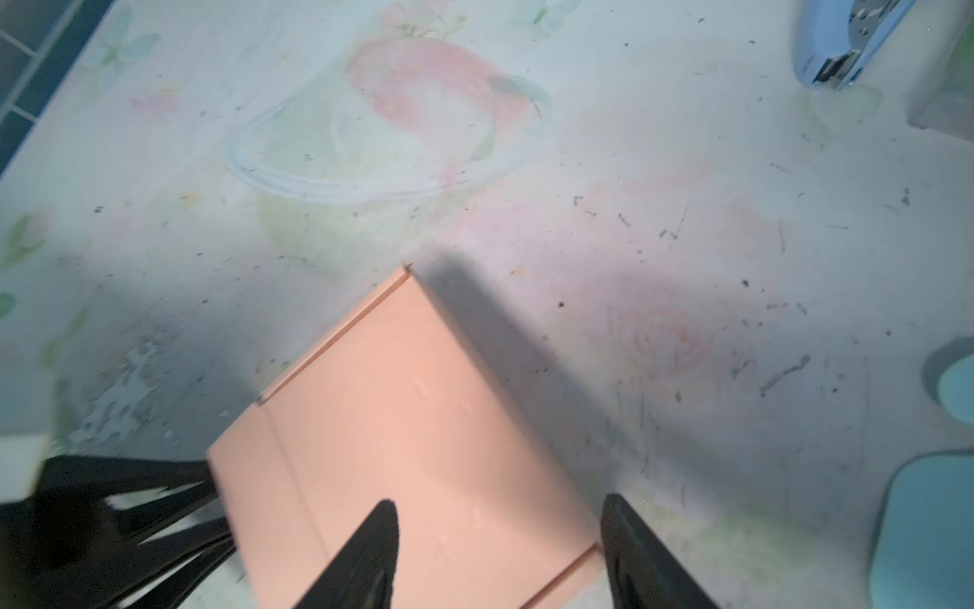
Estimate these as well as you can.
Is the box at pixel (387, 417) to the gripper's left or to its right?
Left
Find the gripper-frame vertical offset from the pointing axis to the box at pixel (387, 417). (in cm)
2.4 centimeters down
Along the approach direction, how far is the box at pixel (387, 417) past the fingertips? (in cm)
6.4 centimeters
